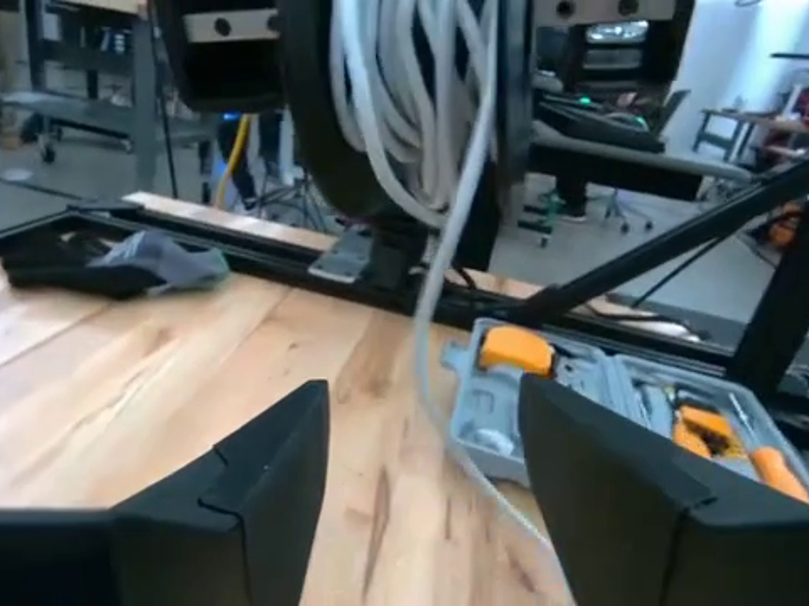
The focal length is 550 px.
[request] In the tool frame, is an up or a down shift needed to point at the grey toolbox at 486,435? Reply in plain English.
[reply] To aim directly at the grey toolbox at 486,435, the end effector must shift, in its own frame, down.
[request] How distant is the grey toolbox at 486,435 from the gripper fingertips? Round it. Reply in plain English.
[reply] From the fingertips, the distance to the grey toolbox at 486,435 comes to 29 cm.
